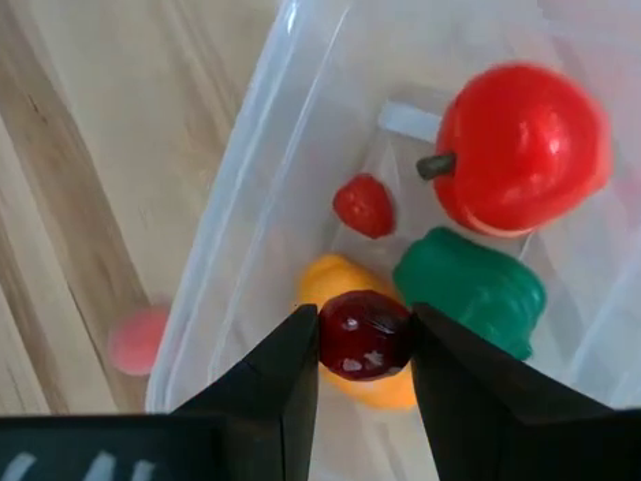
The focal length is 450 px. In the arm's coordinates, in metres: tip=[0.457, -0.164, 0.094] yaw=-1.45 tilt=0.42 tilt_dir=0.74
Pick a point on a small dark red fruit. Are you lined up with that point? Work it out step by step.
Small dark red fruit: pixel (362, 336)
Going straight down, the gripper lands at: (370, 322)
Error right in the picture ≈ 0.000 m
Error up in the picture ≈ 0.000 m
Picture right, in the arm's axes = (cos(yaw), sin(yaw)) = (cos(-1.45), sin(-1.45)) = (0.121, -0.993)
Picture up, in the arm's axes = (-sin(yaw), cos(yaw)) = (0.993, 0.121)
Move = error right × picture right + error up × picture up = 0.000 × (0.121, -0.993) + 0.000 × (0.993, 0.121) = (0.000, 0.000) m
New position = tip + move = (0.457, -0.164) + (0.000, 0.000) = (0.457, -0.164) m
Length of the move = √(0.000² + 0.000²) = 0.000 m
Lined up (within 0.02 m)? 0.000 < 0.02, so yes
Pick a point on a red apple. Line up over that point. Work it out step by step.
Red apple: pixel (521, 148)
Going straight down, the gripper lands at: (370, 322)
Error right in the picture ≈ 0.040 m
Error up in the picture ≈ 0.049 m
Picture right, in the arm's axes = (cos(yaw), sin(yaw)) = (cos(-1.45), sin(-1.45)) = (0.121, -0.993)
Picture up, in the arm's axes = (-sin(yaw), cos(yaw)) = (0.993, 0.121)
Move = error right × picture right + error up × picture up = 0.040 × (0.121, -0.993) + 0.049 × (0.993, 0.121) = (0.053, -0.034) m
New position = tip + move = (0.457, -0.164) + (0.053, -0.034) = (0.510, -0.198) m
Length of the move = √(0.053² + (-0.034)²) = 0.063 m
Lined up before moving (within 0.02 m)? 0.063 ≥ 0.02, so no
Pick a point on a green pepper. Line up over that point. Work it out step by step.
Green pepper: pixel (470, 284)
Going straight down, the gripper lands at: (370, 322)
Error right in the picture ≈ 0.026 m
Error up in the picture ≈ 0.005 m
Picture right, in the arm's axes = (cos(yaw), sin(yaw)) = (cos(-1.45), sin(-1.45)) = (0.121, -0.993)
Picture up, in the arm's axes = (-sin(yaw), cos(yaw)) = (0.993, 0.121)
Move = error right × picture right + error up × picture up = 0.026 × (0.121, -0.993) + 0.005 × (0.993, 0.121) = (0.008, -0.025) m
New position = tip + move = (0.457, -0.164) + (0.008, -0.025) = (0.465, -0.189) m
Length of the move = √(0.008² + (-0.025)²) = 0.026 m
Lined up before moving (within 0.02 m)? 0.026 ≥ 0.02, so no
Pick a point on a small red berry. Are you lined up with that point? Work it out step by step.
Small red berry: pixel (362, 205)
Going straight down, the gripper lands at: (370, 322)
Error right in the picture ≈ -0.015 m
Error up in the picture ≈ 0.035 m
Picture right, in the arm's axes = (cos(yaw), sin(yaw)) = (cos(-1.45), sin(-1.45)) = (0.121, -0.993)
Picture up, in the arm's axes = (-sin(yaw), cos(yaw)) = (0.993, 0.121)
Move = error right × picture right + error up × picture up = -0.015 × (0.121, -0.993) + 0.035 × (0.993, 0.121) = (0.033, 0.019) m
New position = tip + move = (0.457, -0.164) + (0.033, 0.019) = (0.490, -0.145) m
Length of the move = √(0.033² + 0.019²) = 0.038 m
Lined up (within 0.02 m)? 0.038 ≥ 0.02, so no
